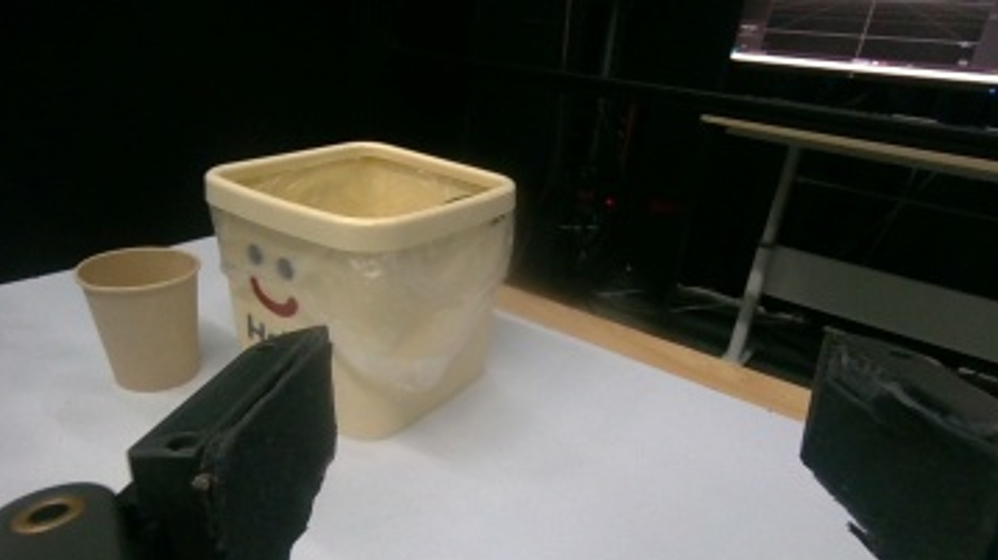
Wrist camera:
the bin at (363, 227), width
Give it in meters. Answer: 0.182
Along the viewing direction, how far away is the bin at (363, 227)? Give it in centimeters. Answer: 31.6
